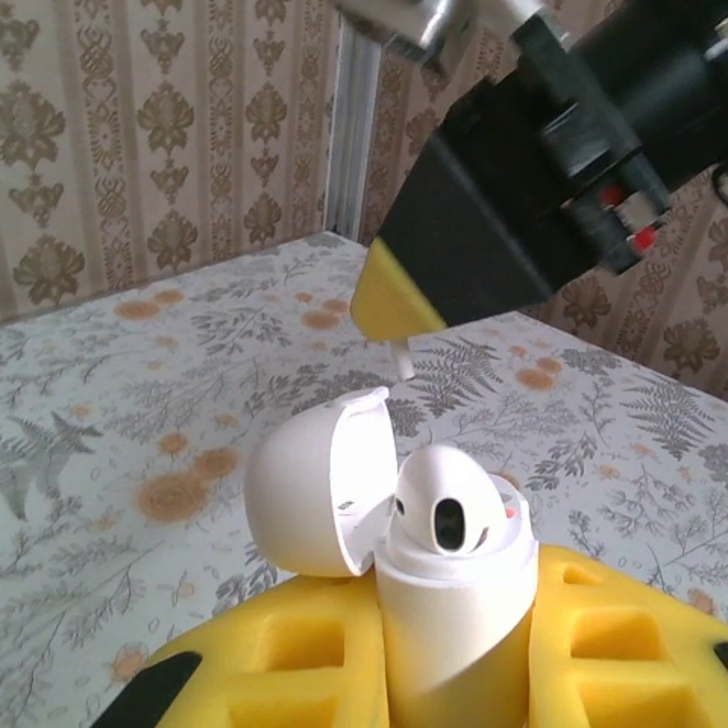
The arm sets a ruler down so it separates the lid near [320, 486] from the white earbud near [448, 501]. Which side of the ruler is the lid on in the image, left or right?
left
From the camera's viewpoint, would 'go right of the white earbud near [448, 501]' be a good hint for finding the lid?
no
